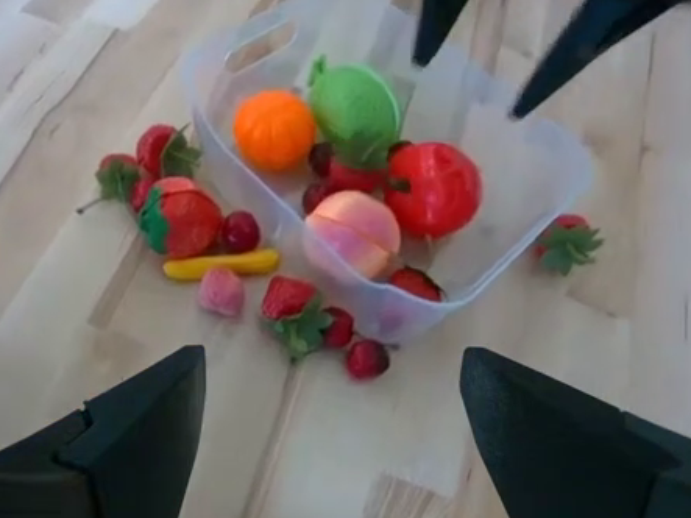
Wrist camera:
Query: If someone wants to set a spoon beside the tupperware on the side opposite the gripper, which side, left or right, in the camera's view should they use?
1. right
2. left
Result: 1
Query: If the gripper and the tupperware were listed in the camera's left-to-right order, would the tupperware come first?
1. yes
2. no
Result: 2
